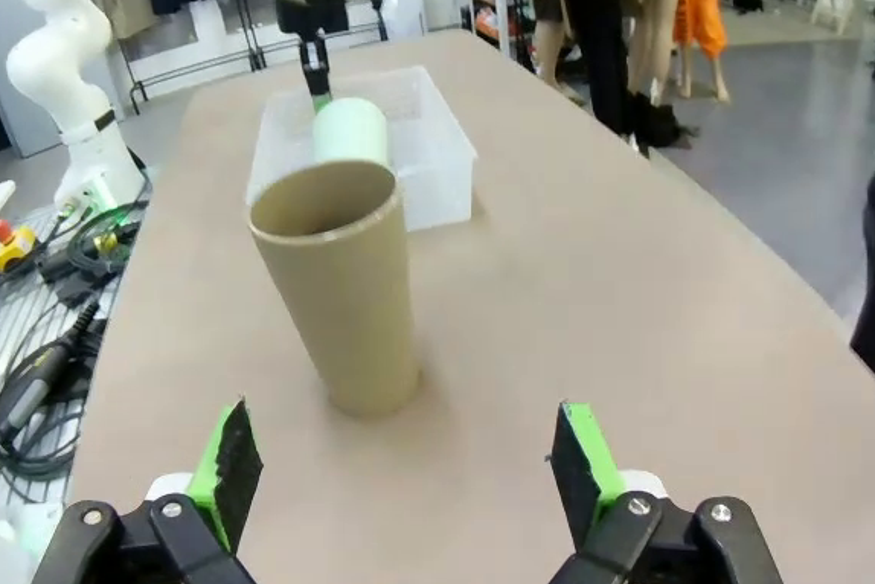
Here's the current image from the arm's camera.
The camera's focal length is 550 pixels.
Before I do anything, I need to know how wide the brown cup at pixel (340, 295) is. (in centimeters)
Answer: 7.2 centimeters.
